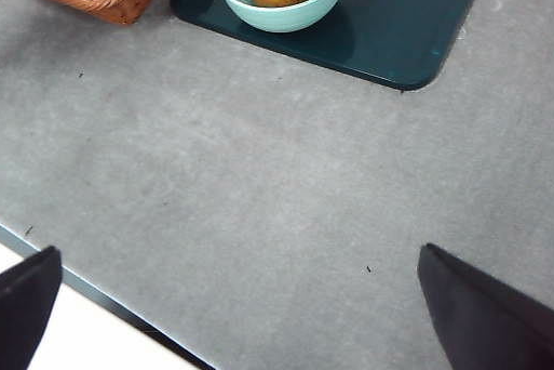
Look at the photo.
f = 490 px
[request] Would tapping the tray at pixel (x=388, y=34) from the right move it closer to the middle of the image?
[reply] yes
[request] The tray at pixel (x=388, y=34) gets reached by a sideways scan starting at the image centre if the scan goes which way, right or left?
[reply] right
